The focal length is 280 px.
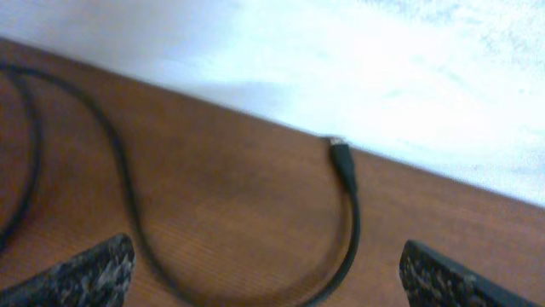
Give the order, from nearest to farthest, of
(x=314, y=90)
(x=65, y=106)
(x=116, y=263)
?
(x=116, y=263)
(x=314, y=90)
(x=65, y=106)

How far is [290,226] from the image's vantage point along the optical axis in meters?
0.192

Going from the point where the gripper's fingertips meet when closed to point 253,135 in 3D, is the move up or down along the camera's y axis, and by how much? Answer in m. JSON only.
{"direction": "up", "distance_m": 0.049}

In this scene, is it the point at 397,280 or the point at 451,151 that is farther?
the point at 451,151

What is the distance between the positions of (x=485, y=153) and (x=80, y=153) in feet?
0.977

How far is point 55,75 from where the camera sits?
233mm

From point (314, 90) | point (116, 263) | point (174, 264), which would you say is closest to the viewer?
point (116, 263)

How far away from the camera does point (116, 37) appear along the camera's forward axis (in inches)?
8.30

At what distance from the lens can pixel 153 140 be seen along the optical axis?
214 mm

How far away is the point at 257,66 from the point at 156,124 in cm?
9.3

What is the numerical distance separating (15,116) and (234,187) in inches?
7.10

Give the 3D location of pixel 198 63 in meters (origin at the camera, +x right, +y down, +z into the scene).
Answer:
(-0.056, -0.069, 0.209)

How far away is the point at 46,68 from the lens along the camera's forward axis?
0.236m

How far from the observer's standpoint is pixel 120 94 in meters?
0.230

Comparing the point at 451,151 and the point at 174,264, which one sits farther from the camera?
the point at 451,151

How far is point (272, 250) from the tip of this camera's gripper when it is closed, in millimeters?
93

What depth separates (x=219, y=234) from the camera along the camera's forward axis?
186mm

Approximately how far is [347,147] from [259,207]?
0.085 meters

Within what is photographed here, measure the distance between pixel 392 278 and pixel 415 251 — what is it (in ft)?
0.364

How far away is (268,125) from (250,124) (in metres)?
0.015

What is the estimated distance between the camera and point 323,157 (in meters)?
0.219

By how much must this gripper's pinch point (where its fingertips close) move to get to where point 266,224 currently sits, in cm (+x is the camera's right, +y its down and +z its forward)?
(-0.4, 1.5, 9.6)

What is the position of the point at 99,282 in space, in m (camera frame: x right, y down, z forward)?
(-0.048, 0.035, 0.075)

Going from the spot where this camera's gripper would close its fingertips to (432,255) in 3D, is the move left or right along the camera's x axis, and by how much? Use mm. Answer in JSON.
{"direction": "right", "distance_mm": 48}

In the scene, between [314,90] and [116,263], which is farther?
[314,90]

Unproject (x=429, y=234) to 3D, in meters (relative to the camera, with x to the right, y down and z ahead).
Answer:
(0.113, 0.058, 0.197)

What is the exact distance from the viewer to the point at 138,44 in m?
0.210
